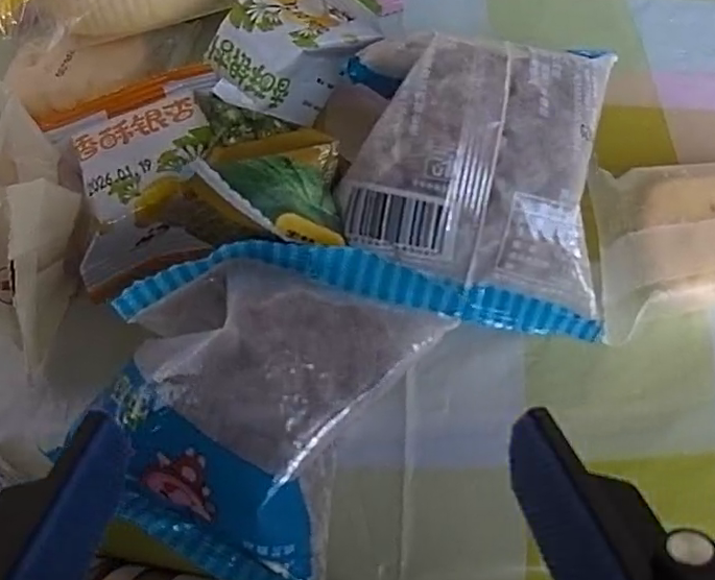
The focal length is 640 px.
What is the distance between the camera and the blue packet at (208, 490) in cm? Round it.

13

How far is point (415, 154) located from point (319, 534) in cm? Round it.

9

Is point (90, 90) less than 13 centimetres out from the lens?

no

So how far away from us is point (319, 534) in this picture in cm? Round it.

14

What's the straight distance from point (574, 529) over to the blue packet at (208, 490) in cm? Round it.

8

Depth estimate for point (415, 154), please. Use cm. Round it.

15

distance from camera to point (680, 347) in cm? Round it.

16

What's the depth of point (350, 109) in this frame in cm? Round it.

20

